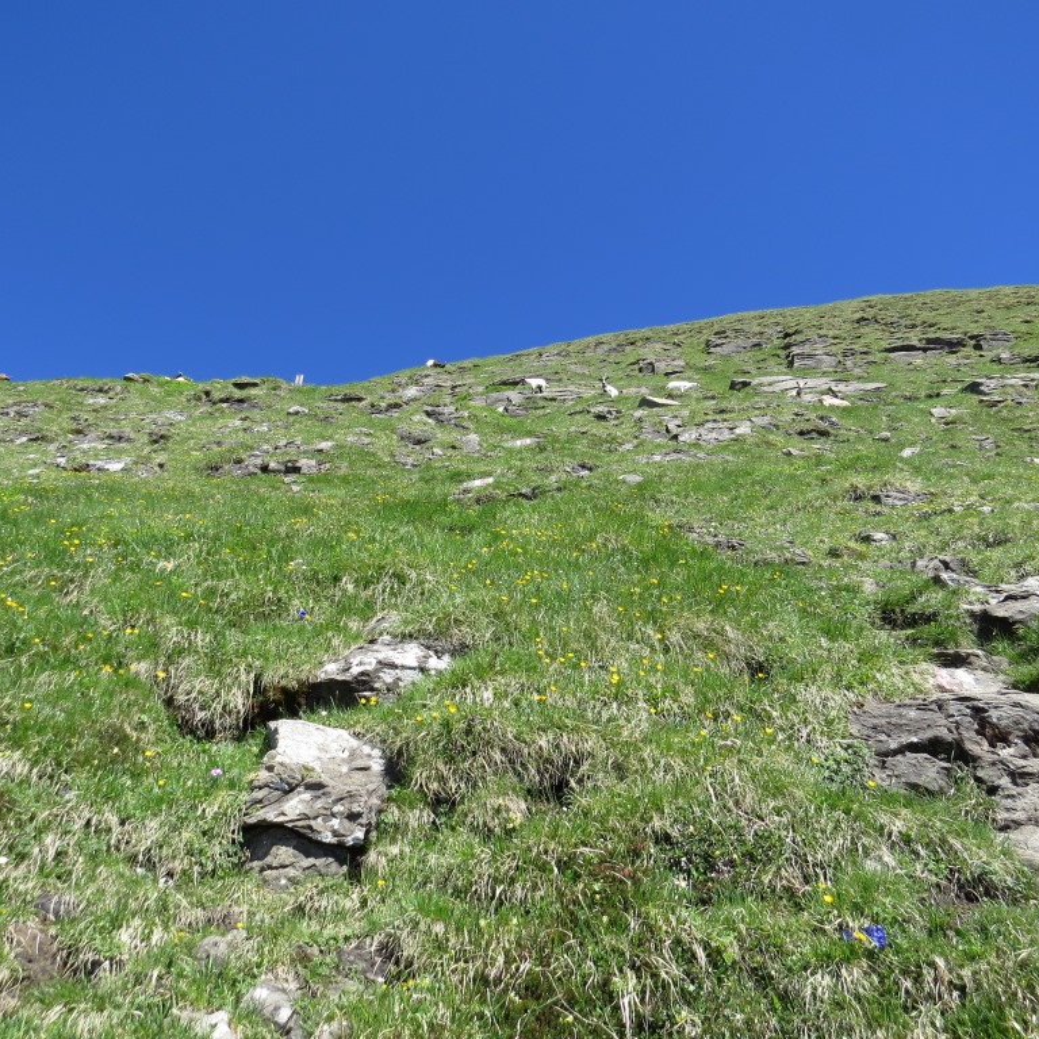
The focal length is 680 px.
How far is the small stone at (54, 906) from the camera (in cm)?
538.3
